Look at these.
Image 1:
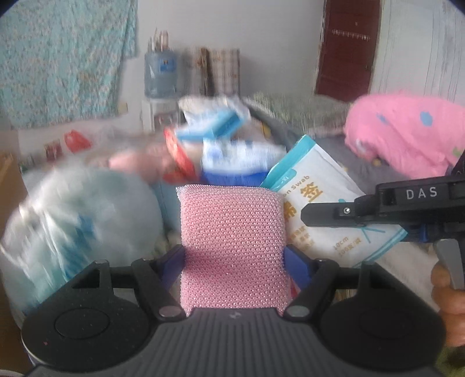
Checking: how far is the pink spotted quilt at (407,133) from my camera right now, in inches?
19.1 in

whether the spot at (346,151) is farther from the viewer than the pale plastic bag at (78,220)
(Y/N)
Y

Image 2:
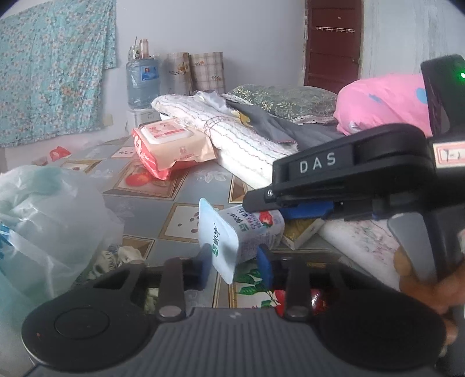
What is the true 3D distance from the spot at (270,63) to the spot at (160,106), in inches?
83.1 in

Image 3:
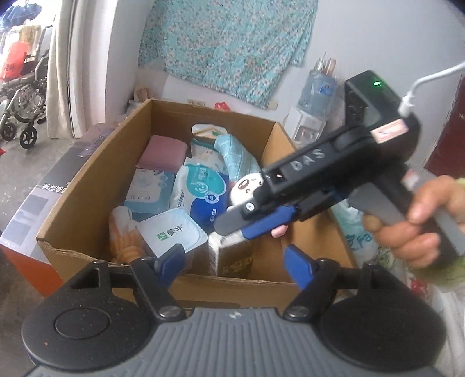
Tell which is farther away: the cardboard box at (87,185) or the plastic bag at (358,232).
The plastic bag

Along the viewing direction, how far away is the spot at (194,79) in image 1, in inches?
63.4 in

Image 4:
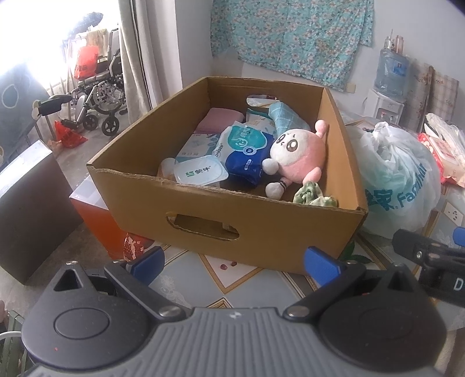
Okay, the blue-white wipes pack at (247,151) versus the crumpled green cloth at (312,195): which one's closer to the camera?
The crumpled green cloth

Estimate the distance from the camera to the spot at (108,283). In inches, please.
3.2 in

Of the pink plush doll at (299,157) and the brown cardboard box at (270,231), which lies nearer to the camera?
The brown cardboard box

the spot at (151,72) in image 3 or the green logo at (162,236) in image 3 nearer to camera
The green logo at (162,236) in image 3

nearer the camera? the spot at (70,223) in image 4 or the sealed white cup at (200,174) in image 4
The sealed white cup at (200,174) in image 4

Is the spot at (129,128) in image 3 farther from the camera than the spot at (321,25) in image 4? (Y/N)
N

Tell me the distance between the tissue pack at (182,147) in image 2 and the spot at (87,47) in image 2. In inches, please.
63.8 in

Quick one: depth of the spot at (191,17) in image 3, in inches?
51.1 in

